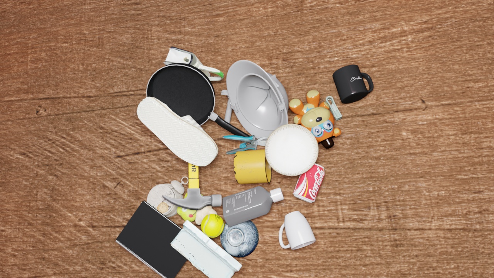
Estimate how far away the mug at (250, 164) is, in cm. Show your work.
Opposite edges: (233, 168), (271, 168)
Actual span ~ 11.0 cm
Apparent span = 271 - 233 = 38 px
Focal length ~ 350 px
Distance from the camera = focal length * actual span / apparent span = 350 * 11.0 / 38 = 101.3 cm
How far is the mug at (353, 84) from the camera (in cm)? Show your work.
Opposite edges: (347, 65), (359, 100)
Actual span ~ 10.7 cm
Apparent span = sqrt((359 - 347)**2 + (100 - 65)**2) = 37 px
Distance from the camera = focal length * actual span / apparent span = 350 * 10.7 / 37 = 101.2 cm
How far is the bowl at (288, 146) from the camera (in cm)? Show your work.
Opposite edges: (264, 149), (318, 149)
Actual span ~ 15.2 cm
Apparent span = 318 - 264 = 54 px
Distance from the camera = focal length * actual span / apparent span = 350 * 15.2 / 54 = 98.5 cm
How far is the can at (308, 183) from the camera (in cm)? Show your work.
Opposite edges: (316, 163), (302, 200)
Actual span ~ 11.0 cm
Apparent span = sqrt((316 - 302)**2 + (200 - 163)**2) = 40 px
Distance from the camera = focal length * actual span / apparent span = 350 * 11.0 / 40 = 96.2 cm
